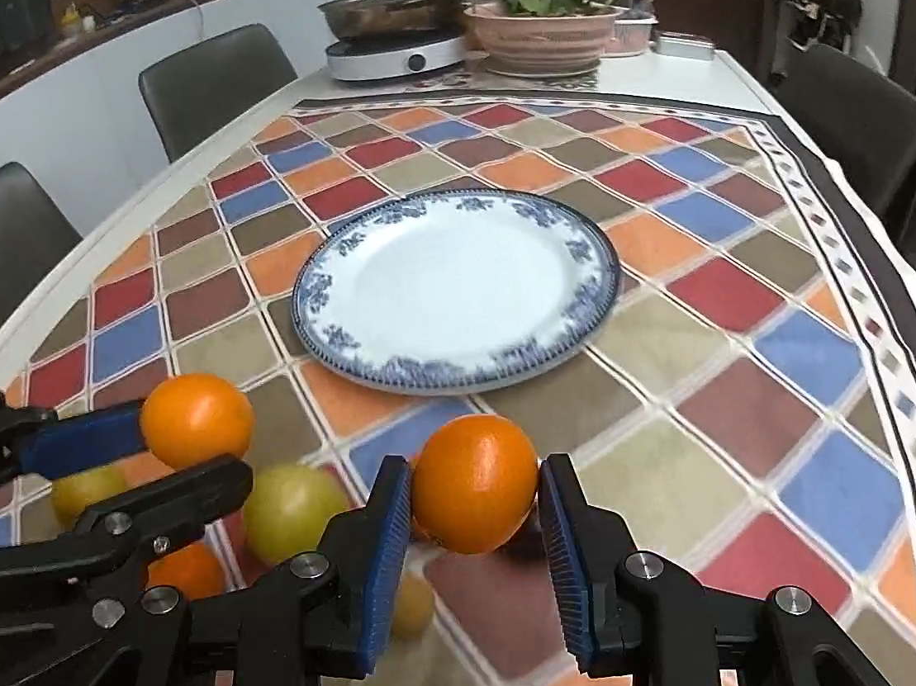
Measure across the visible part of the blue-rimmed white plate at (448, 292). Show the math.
Physical size ~ 21.1 cm
Opposite edges: (293, 297), (619, 285)
Size in pixels = sqrt((619 - 293)**2 + (297 - 285)**2) = 326 px
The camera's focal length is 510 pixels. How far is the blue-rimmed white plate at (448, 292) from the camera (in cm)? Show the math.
Distance = focal length * physical size / size in pixels = 510 * 21.1 / 326 = 33.0 cm
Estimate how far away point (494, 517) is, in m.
0.109
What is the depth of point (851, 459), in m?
0.214
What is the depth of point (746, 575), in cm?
18.2
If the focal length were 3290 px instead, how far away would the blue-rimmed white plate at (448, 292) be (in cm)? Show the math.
Distance = focal length * physical size / size in pixels = 3290 * 21.1 / 326 = 212.9 cm
